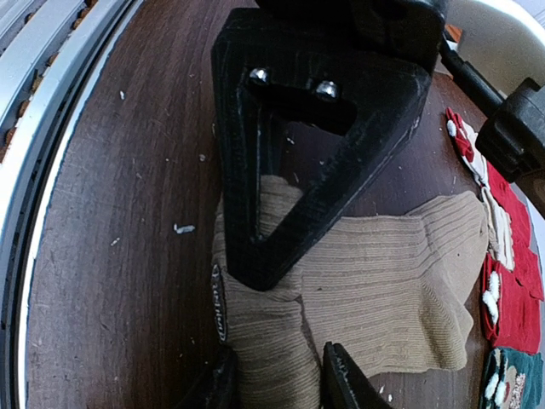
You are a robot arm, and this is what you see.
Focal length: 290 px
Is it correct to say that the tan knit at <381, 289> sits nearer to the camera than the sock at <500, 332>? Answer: Yes
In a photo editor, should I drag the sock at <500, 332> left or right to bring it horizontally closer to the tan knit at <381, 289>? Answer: Left
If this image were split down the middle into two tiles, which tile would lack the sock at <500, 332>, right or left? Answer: Left
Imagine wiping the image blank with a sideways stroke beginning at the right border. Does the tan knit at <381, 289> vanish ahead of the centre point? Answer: Yes
